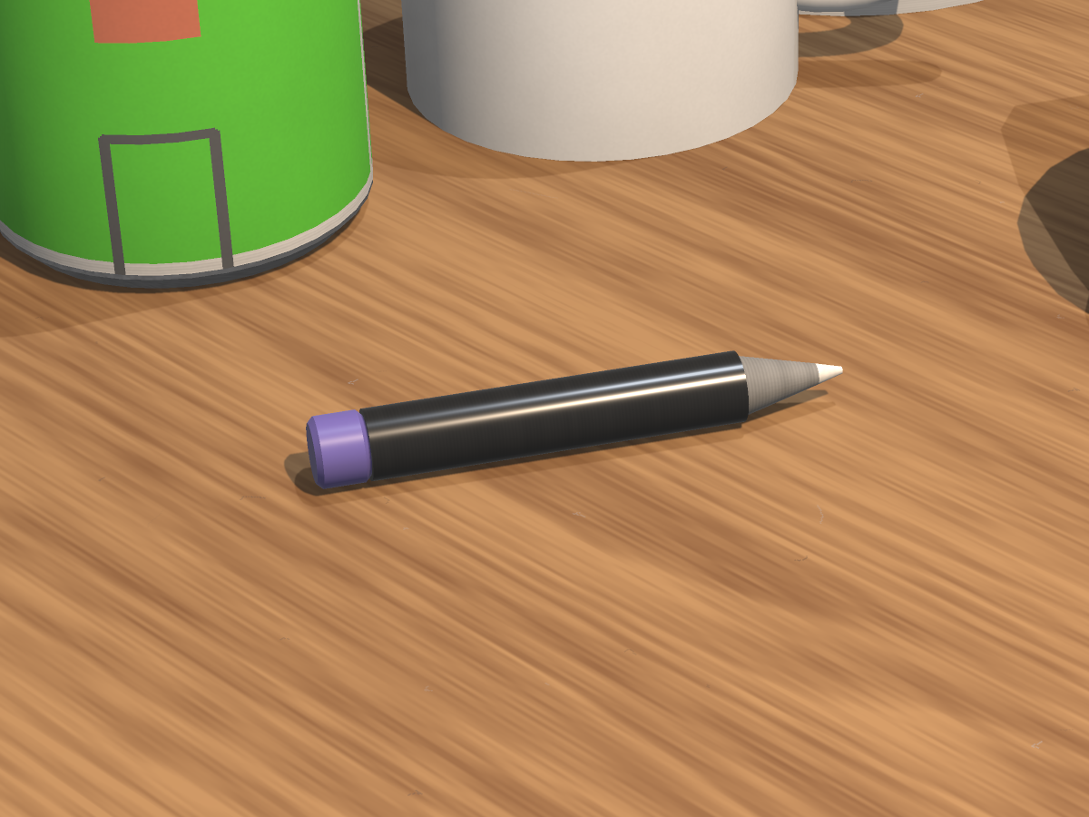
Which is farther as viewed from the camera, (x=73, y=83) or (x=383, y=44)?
(x=383, y=44)

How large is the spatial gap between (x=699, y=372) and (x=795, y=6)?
0.445ft

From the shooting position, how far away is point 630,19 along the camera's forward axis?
620 mm

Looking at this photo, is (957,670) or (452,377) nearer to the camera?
(957,670)

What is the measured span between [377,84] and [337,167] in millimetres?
72

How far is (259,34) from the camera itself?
0.574 m

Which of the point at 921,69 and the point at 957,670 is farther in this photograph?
the point at 921,69

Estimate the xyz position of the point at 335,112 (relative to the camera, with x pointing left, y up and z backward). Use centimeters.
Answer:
(3.9, 5.5, -59.6)

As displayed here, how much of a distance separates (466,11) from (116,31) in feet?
0.286

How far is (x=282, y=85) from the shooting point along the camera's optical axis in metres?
0.582

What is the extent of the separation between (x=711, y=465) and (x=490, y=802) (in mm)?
95

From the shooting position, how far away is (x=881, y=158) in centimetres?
63.2

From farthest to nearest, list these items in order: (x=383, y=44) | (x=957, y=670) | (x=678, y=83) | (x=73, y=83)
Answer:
(x=383, y=44) → (x=678, y=83) → (x=73, y=83) → (x=957, y=670)

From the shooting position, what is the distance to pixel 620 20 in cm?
62.0

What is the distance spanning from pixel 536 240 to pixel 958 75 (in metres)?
0.108

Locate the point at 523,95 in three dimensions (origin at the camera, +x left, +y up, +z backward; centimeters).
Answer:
(0.4, 6.1, -63.1)

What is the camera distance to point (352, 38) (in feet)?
1.962

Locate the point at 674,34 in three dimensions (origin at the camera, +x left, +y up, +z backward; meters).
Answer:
(-0.025, 0.072, -0.624)

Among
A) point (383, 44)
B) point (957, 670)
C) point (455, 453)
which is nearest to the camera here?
point (957, 670)

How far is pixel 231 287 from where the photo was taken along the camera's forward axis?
59.8cm

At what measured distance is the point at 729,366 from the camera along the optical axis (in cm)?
54.3

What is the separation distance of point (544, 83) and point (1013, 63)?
0.343ft

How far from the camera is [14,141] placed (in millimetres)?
590
